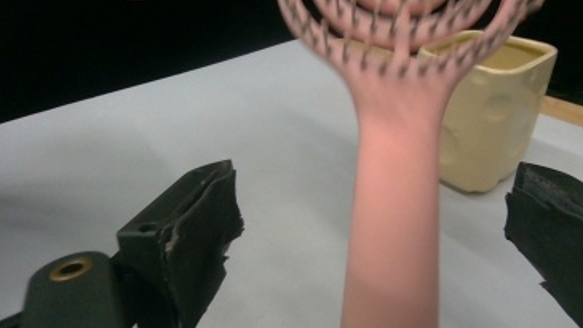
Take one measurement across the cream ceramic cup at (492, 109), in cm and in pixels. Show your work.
Physical size ≈ 13.0 cm
Opposite edges: (466, 191), (516, 37)
Size in the image = √((516 - 466)² + (191 - 37)²) = 162 px
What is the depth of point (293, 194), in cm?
30.3
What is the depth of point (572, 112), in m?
0.433
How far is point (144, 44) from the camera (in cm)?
70.1
